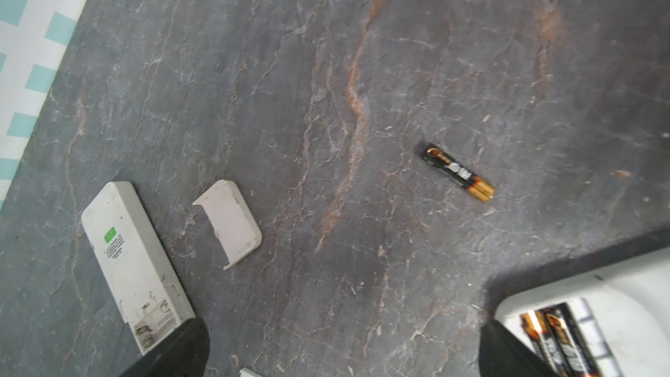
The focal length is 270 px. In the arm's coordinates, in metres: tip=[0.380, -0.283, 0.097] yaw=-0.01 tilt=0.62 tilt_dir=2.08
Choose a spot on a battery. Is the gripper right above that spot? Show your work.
Battery: at (477, 186)
Spot straight below the gripper: (381, 274)
Error right in the image ≈ 0.055 m
Error up in the image ≈ 0.052 m
Image right, in the arm's axes = (cos(yaw), sin(yaw)) = (cos(-0.01), sin(-0.01)) = (1.000, -0.010)
Image up, in the arm's axes = (-sin(yaw), cos(yaw)) = (0.010, 1.000)
Move = error right * image right + error up * image up = 0.055 * (1.000, -0.010) + 0.052 * (0.010, 1.000) = (0.056, 0.051) m
Target = tip + move = (0.380, -0.283) + (0.056, 0.051) = (0.436, -0.232) m
Distance to move = sqrt(0.056^2 + 0.051^2) = 0.076 m
Lined up (within 0.02 m)? 0.076 >= 0.02, so no
